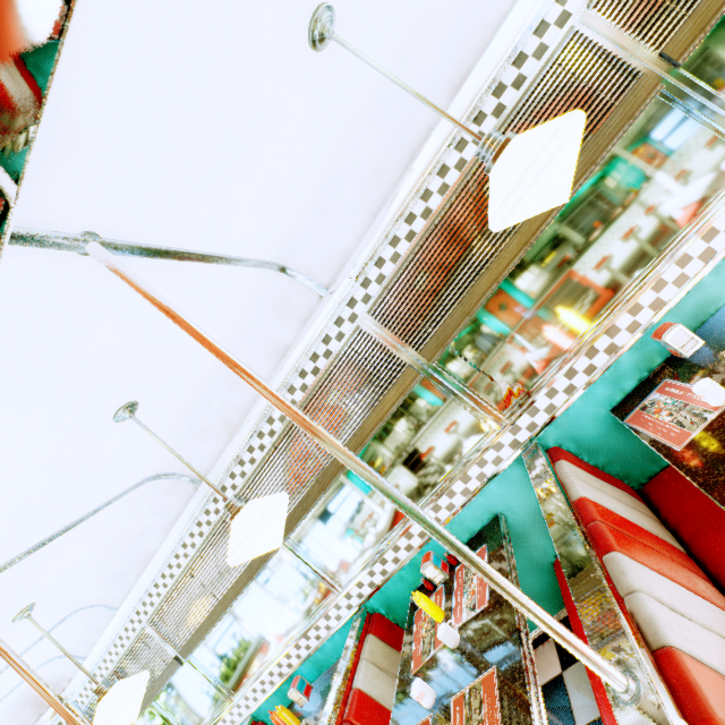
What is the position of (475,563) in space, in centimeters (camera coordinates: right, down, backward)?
(31, 55, -99)

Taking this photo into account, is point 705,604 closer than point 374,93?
Yes

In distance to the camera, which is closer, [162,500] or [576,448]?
[576,448]

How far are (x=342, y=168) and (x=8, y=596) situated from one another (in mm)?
3323

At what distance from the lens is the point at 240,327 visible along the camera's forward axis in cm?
244

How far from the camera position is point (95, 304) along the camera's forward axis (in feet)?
4.35

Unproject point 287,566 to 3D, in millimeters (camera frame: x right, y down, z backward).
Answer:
(-669, 1816, -3219)

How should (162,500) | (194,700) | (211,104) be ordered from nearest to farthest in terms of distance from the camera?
(211,104) → (162,500) → (194,700)

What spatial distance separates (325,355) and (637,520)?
2.04 m

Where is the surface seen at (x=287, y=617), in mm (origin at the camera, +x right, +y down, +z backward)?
(-693, 2351, -3336)

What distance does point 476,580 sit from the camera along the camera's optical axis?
2.24 m

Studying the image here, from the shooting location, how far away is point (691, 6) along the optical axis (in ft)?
5.86

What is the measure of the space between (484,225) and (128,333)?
78.9 inches

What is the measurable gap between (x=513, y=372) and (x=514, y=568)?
3.84 feet

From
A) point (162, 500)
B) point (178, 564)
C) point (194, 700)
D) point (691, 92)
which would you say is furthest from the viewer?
point (194, 700)

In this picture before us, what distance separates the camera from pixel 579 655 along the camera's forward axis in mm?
964

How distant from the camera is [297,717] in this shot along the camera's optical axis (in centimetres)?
312

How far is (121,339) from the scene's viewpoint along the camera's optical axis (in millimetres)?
1566

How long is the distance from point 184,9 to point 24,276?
0.85 m

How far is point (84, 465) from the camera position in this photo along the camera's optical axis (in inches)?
78.0

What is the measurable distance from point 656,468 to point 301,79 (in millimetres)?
2856

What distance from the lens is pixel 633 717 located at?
92 centimetres

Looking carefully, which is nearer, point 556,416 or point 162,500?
point 556,416
